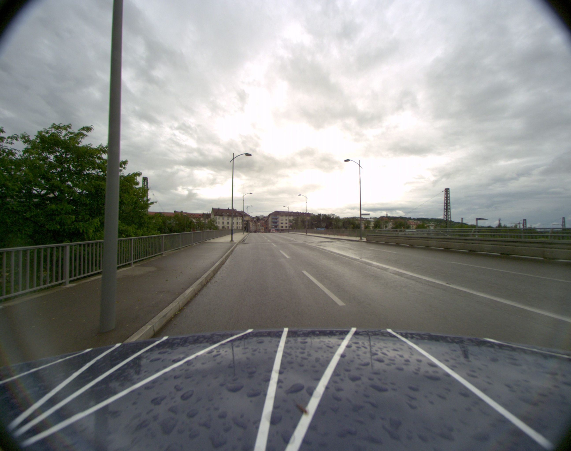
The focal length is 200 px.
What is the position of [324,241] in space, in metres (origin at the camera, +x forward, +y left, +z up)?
(21.84, -4.10, -1.47)

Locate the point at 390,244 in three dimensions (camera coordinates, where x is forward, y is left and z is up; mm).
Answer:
(16282, -8469, -1352)

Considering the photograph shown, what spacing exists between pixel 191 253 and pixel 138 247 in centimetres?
381

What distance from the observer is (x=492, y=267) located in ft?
24.0

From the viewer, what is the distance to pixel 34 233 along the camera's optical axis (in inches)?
211

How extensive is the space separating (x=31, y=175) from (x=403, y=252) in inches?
627

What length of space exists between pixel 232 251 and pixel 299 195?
32.6 m

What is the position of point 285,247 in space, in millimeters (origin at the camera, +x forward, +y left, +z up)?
(15848, 104, -1532)

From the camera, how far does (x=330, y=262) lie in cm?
885

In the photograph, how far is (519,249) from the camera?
8.29 meters

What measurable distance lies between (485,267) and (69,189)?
14.1 metres

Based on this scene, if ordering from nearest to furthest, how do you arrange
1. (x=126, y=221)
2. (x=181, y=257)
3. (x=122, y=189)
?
(x=122, y=189) → (x=181, y=257) → (x=126, y=221)

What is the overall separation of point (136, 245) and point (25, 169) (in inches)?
134

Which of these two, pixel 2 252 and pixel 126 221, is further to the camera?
pixel 126 221

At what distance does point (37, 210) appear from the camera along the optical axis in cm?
626

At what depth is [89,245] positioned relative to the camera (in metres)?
6.25

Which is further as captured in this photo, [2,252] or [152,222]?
[152,222]

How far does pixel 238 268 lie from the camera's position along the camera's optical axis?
325 inches

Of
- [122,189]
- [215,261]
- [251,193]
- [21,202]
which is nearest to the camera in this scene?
[21,202]

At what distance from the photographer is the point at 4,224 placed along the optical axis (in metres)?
4.85

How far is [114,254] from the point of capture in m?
6.43

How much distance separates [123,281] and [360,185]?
69.5 feet

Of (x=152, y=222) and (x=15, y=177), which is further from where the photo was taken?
(x=152, y=222)
